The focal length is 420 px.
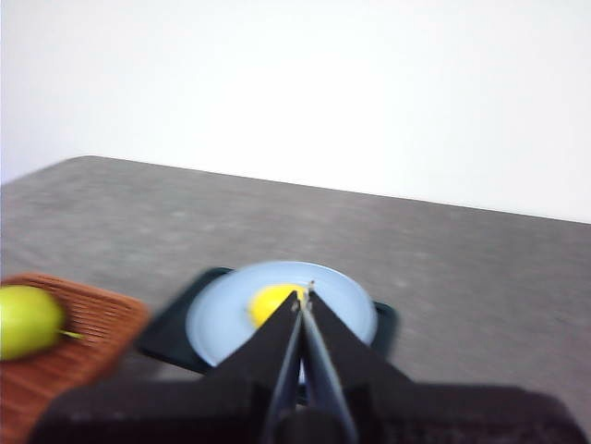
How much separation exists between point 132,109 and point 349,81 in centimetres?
50.6

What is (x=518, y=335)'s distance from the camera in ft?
1.55

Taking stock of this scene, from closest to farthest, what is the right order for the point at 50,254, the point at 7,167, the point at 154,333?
the point at 154,333 < the point at 50,254 < the point at 7,167

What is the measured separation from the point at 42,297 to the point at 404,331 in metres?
0.39

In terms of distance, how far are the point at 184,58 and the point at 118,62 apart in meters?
0.17

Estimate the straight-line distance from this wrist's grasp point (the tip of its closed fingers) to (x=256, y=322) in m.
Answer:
0.34

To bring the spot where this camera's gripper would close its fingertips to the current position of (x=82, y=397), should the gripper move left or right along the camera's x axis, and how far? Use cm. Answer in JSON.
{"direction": "left", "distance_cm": 3.0}

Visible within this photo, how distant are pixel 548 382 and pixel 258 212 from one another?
0.50 meters

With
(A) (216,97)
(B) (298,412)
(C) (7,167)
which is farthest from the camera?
(C) (7,167)

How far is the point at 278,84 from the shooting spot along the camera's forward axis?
79.6cm

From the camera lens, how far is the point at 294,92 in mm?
793

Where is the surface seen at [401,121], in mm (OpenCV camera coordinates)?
(176, -177, 747)

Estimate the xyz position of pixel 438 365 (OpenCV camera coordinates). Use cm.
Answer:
(14.0, 15.1, 43.4)

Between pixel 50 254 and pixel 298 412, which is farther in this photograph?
pixel 50 254

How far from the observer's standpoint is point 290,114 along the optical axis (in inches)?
32.13

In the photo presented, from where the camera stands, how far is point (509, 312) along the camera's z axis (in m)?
0.51

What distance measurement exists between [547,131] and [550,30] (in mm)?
153

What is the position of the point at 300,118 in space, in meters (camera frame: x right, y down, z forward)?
(-0.004, -0.199, 0.813)

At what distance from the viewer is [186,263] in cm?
60.6

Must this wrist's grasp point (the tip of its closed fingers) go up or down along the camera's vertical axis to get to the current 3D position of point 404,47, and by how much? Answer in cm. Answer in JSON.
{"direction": "up", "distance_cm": 31.4}

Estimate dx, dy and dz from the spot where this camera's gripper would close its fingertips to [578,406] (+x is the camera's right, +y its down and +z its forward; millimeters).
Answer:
(257, 144, 266)

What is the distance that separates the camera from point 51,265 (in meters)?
0.60

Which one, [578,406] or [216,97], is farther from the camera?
[216,97]

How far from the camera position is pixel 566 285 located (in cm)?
55.1

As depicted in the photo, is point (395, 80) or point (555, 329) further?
point (395, 80)

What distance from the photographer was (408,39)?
2.225 ft

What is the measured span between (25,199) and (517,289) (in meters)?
0.86
